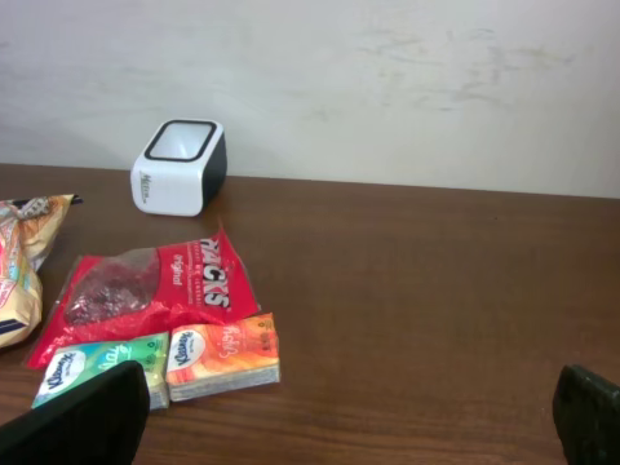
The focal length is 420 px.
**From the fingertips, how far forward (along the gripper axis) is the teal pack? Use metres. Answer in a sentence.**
The along-axis distance from the fingertips to the teal pack works out to 0.14 m.

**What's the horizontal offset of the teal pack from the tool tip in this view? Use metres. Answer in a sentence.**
The side offset from the fingertips to the teal pack works out to 0.18 m left.

